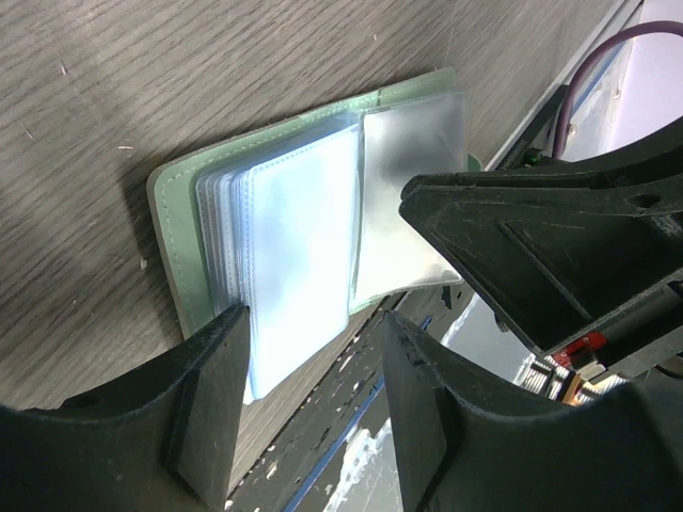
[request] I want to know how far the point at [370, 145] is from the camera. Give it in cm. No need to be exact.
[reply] 18 centimeters.
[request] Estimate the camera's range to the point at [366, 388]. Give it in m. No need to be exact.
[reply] 0.28 meters.
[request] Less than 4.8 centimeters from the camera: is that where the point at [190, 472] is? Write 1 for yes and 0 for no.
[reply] 0
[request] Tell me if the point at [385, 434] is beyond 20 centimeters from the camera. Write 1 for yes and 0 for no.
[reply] 1
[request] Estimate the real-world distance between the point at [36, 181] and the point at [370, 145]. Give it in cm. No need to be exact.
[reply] 12 centimeters.
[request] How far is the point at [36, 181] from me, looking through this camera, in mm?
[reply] 98 millimeters.
